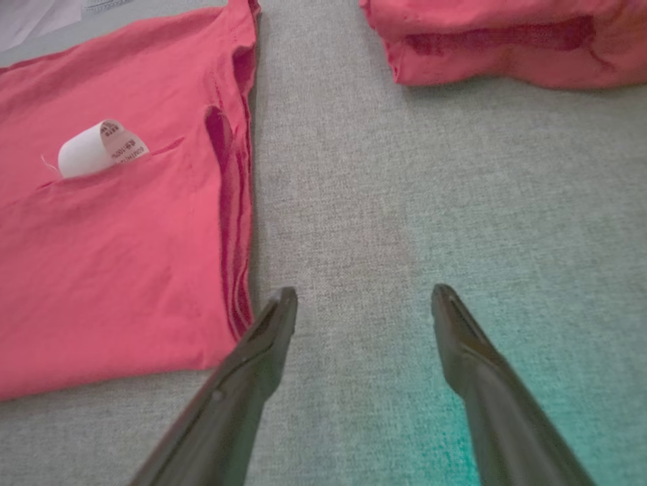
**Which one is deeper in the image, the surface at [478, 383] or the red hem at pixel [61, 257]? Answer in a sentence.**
As for the red hem at pixel [61, 257] and the surface at [478, 383], the farther away is the red hem at pixel [61, 257].

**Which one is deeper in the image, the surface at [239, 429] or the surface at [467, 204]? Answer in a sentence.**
As for the surface at [467, 204] and the surface at [239, 429], the farther away is the surface at [467, 204].

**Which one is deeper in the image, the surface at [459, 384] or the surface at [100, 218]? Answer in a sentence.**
As for the surface at [100, 218] and the surface at [459, 384], the farther away is the surface at [100, 218].

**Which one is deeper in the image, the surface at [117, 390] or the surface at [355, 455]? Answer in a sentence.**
As for the surface at [355, 455] and the surface at [117, 390], the farther away is the surface at [117, 390].

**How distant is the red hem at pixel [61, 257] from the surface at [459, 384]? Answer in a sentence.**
The Euclidean distance from the surface at [459, 384] to the red hem at pixel [61, 257] measures 165 mm.

